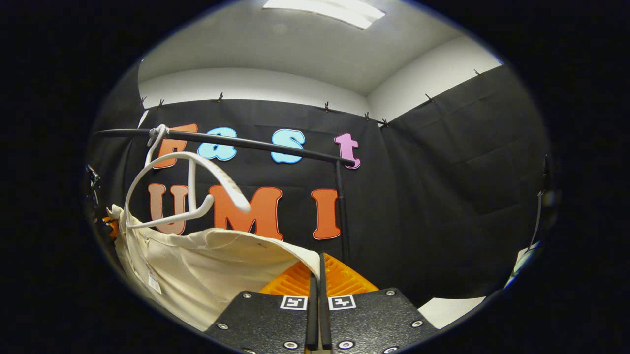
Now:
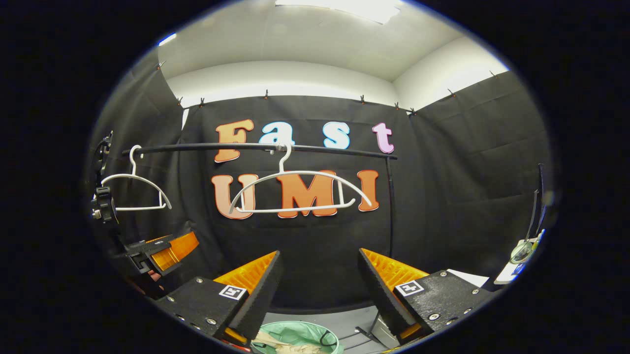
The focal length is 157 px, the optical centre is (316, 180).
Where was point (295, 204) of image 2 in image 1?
[229, 226]
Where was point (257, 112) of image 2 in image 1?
[205, 116]
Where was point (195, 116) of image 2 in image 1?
[151, 118]
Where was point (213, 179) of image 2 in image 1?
[149, 187]
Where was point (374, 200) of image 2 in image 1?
[334, 226]
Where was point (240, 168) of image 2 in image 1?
[175, 177]
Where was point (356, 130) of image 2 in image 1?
[313, 140]
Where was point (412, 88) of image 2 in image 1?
[387, 101]
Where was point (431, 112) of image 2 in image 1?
[406, 121]
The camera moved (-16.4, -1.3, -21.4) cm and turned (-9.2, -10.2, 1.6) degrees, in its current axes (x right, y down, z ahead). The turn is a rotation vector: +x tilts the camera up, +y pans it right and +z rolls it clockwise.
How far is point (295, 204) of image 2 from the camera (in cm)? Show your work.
Same point in image 1: (229, 226)
Lens distortion: too large to triangulate
Depth by eye ≈ 98.1 cm
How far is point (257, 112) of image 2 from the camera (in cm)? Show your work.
Same point in image 1: (205, 116)
Lens distortion: too large to triangulate
Depth by eye ≈ 98.0 cm
